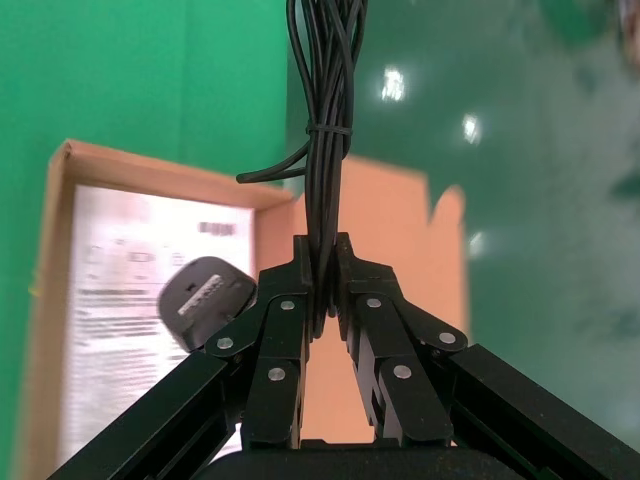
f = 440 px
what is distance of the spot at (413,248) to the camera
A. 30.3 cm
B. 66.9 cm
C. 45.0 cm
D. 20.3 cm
C

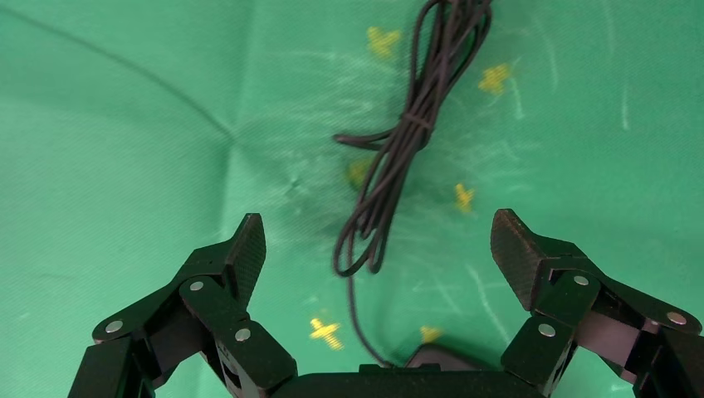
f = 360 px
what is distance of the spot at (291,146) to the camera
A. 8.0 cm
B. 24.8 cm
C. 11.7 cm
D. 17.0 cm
D

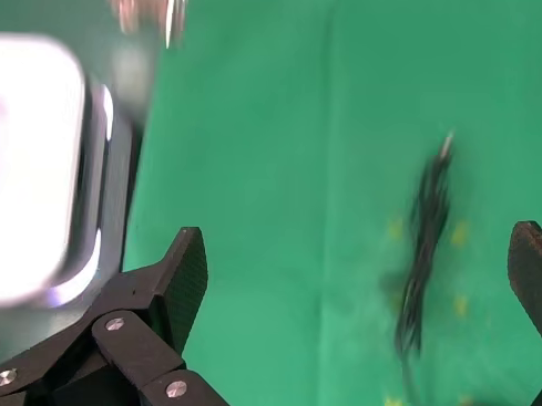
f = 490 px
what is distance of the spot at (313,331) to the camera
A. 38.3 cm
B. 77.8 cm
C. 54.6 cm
A

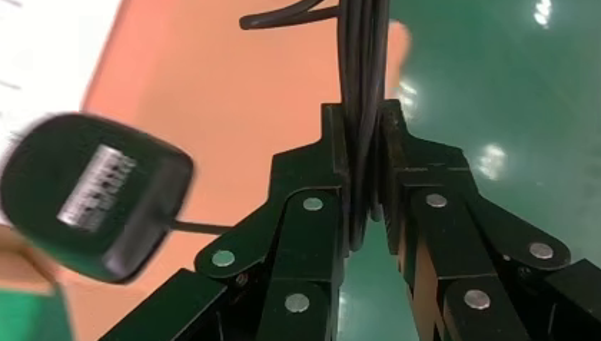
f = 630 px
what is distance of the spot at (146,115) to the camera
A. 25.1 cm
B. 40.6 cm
B

